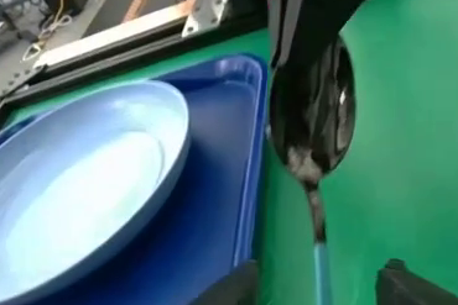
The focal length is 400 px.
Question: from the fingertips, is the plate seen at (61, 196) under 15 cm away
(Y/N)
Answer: N

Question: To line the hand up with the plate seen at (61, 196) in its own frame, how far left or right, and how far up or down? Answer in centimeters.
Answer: 20.4 to the left, then 5.5 down

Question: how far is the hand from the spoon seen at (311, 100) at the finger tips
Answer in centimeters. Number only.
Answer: 8.4

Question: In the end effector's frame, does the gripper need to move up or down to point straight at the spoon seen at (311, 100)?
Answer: up

